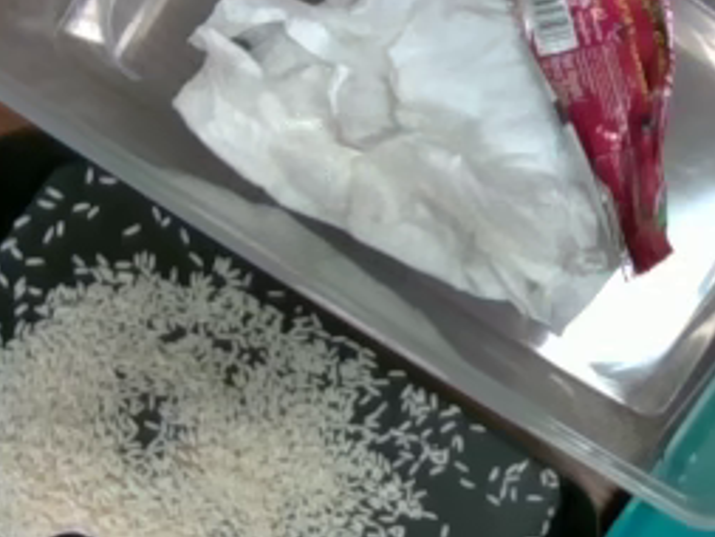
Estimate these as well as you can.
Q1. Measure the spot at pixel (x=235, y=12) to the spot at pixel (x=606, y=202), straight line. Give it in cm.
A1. around 15.1 centimetres

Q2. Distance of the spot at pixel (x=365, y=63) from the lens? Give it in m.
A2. around 0.345 metres

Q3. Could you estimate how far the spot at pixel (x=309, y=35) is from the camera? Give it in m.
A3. around 0.344 metres

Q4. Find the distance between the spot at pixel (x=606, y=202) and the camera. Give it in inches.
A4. around 13.4 inches

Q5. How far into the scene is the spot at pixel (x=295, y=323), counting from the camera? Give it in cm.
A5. around 38.9 centimetres

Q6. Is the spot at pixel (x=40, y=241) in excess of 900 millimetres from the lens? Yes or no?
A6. no

